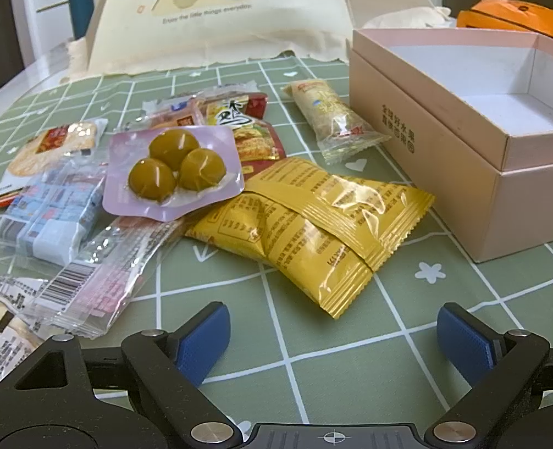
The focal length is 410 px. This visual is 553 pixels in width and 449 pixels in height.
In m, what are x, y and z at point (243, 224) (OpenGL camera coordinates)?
(-0.015, 0.000, -0.188)

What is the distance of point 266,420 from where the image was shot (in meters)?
0.130

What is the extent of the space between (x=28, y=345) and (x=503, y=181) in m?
0.209

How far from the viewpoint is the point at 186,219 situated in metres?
0.205

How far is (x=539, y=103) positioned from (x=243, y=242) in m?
0.324

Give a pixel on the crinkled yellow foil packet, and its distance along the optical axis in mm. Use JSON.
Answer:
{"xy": [318, 231], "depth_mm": 173}

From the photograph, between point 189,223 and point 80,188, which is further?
point 80,188

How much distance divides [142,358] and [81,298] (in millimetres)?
86

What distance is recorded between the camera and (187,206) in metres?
0.203

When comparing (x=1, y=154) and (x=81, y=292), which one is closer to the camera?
(x=81, y=292)

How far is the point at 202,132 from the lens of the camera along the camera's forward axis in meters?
0.242

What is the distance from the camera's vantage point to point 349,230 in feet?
0.564

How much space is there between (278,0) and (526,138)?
15.63 inches

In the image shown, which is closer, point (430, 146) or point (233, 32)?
point (430, 146)

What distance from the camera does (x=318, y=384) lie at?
5.46 inches

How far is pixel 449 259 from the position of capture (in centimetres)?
18.1

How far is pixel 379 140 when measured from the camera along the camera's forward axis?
0.856 ft

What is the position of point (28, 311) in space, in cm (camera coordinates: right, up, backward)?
(-11.1, -3.8, -15.5)
